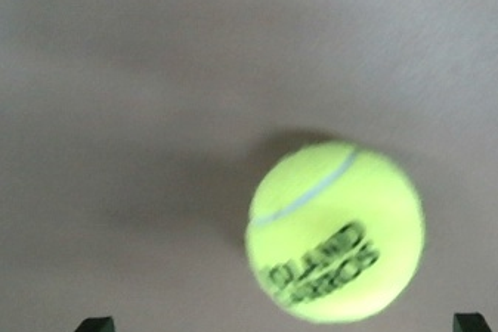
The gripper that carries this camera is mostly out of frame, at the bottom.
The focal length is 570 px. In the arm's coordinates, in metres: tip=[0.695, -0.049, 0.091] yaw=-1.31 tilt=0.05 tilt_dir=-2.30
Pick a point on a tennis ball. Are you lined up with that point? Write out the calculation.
Tennis ball: at (337, 217)
Where the gripper would land: (287, 274)
Error right in the picture: about 0.017 m
Error up in the picture: about 0.020 m
Picture right, in the arm's axes = (cos(yaw), sin(yaw)) = (cos(-1.31), sin(-1.31)) = (0.258, -0.966)
Picture up, in the arm's axes = (-sin(yaw), cos(yaw)) = (0.966, 0.258)
Move = error right * picture right + error up * picture up = 0.017 * (0.258, -0.966) + 0.020 * (0.966, 0.258) = (0.024, -0.011) m
New position = tip + move = (0.695, -0.049) + (0.024, -0.011) = (0.719, -0.060) m
Distance to move = sqrt(0.024^2 + (-0.011)^2) = 0.026 m
Lined up (within 0.02 m)? 0.026 >= 0.02, so no
